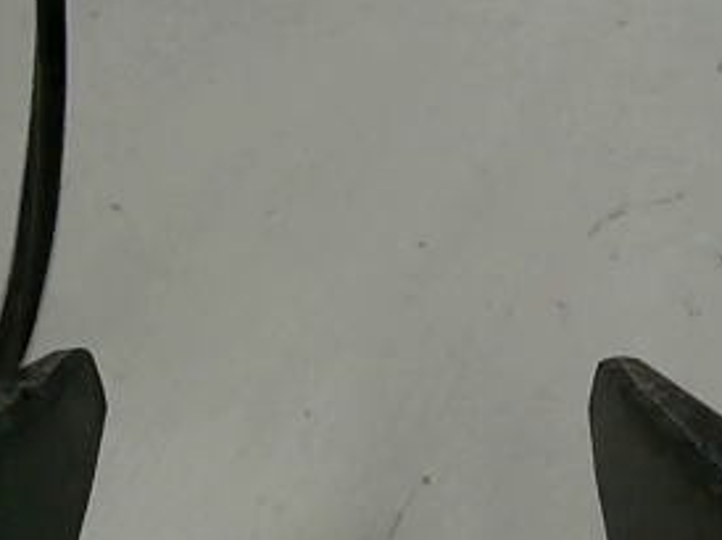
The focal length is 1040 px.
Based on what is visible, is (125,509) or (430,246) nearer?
(125,509)

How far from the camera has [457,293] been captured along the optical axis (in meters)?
0.294

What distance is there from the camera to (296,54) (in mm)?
343

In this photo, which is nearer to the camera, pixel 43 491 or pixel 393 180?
pixel 43 491

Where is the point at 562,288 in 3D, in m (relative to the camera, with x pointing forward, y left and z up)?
(0.296, -0.058, -0.005)

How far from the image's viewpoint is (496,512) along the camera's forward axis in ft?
0.843

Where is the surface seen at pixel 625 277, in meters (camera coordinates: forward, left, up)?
(0.300, -0.077, -0.002)

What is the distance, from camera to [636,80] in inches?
13.59

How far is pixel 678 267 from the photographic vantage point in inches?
11.91

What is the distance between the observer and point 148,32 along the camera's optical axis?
0.345 meters

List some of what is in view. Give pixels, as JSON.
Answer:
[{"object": "cable", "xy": [43, 122]}]

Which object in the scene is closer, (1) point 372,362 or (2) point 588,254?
(1) point 372,362

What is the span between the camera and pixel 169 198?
1.007ft

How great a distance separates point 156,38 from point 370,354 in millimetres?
138

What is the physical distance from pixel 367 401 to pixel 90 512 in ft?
0.244

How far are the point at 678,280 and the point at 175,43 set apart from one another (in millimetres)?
178

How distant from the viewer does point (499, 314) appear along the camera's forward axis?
11.42 inches

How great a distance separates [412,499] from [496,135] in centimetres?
12.5
